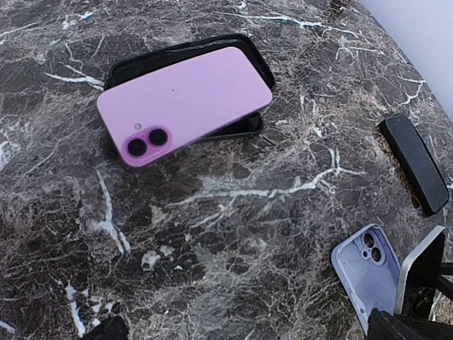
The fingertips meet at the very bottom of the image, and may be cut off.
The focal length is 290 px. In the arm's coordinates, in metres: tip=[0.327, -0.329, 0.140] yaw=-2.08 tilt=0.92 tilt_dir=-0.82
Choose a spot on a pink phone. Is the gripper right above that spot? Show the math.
Pink phone: pixel (156, 114)
Going straight down, the gripper lands at: (185, 321)
Gap right in the image ~ -0.038 m
Gap up in the image ~ 0.148 m
Image right, in the arm's axes = (cos(yaw), sin(yaw)) = (cos(-2.08), sin(-2.08)) = (-0.487, -0.873)
Image up, in the arm's axes = (-sin(yaw), cos(yaw)) = (0.873, -0.487)
Move = gap right * image right + gap up * image up = -0.038 * (-0.487, -0.873) + 0.148 * (0.873, -0.487) = (0.148, -0.039) m
Goal = tip + move = (0.327, -0.329) + (0.148, -0.039) = (0.475, -0.368) m
Distance to move = sqrt(0.148**2 + (-0.039)**2) = 0.153 m
Lined up (within 0.02 m)? 0.153 >= 0.02, so no
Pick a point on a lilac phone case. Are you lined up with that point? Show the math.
Lilac phone case: pixel (370, 281)
Going straight down, the gripper lands at: (185, 321)
Gap right in the image ~ 0.180 m
Gap up in the image ~ 0.028 m
Image right, in the arm's axes = (cos(yaw), sin(yaw)) = (cos(-2.08), sin(-2.08)) = (-0.487, -0.873)
Image up, in the arm's axes = (-sin(yaw), cos(yaw)) = (0.873, -0.487)
Move = gap right * image right + gap up * image up = 0.180 * (-0.487, -0.873) + 0.028 * (0.873, -0.487) = (-0.063, -0.171) m
Goal = tip + move = (0.327, -0.329) + (-0.063, -0.171) = (0.264, -0.500) m
Distance to move = sqrt((-0.063)**2 + (-0.171)**2) = 0.182 m
Lined up (within 0.02 m)? 0.182 >= 0.02, so no
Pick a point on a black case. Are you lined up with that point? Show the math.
Black case: pixel (127, 69)
Going straight down, the gripper lands at: (185, 321)
Gap right in the image ~ -0.072 m
Gap up in the image ~ 0.192 m
Image right, in the arm's axes = (cos(yaw), sin(yaw)) = (cos(-2.08), sin(-2.08)) = (-0.487, -0.873)
Image up, in the arm's axes = (-sin(yaw), cos(yaw)) = (0.873, -0.487)
Move = gap right * image right + gap up * image up = -0.072 * (-0.487, -0.873) + 0.192 * (0.873, -0.487) = (0.203, -0.031) m
Goal = tip + move = (0.327, -0.329) + (0.203, -0.031) = (0.530, -0.360) m
Distance to move = sqrt(0.203**2 + (-0.031)**2) = 0.205 m
Lined up (within 0.02 m)? 0.205 >= 0.02, so no
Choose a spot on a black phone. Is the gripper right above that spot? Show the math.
Black phone: pixel (417, 163)
Going straight down, the gripper lands at: (185, 321)
Gap right in the image ~ 0.302 m
Gap up in the image ~ 0.180 m
Image right, in the arm's axes = (cos(yaw), sin(yaw)) = (cos(-2.08), sin(-2.08)) = (-0.487, -0.873)
Image up, in the arm's axes = (-sin(yaw), cos(yaw)) = (0.873, -0.487)
Move = gap right * image right + gap up * image up = 0.302 * (-0.487, -0.873) + 0.180 * (0.873, -0.487) = (0.010, -0.351) m
Goal = tip + move = (0.327, -0.329) + (0.010, -0.351) = (0.337, -0.680) m
Distance to move = sqrt(0.010**2 + (-0.351)**2) = 0.351 m
Lined up (within 0.02 m)? 0.351 >= 0.02, so no
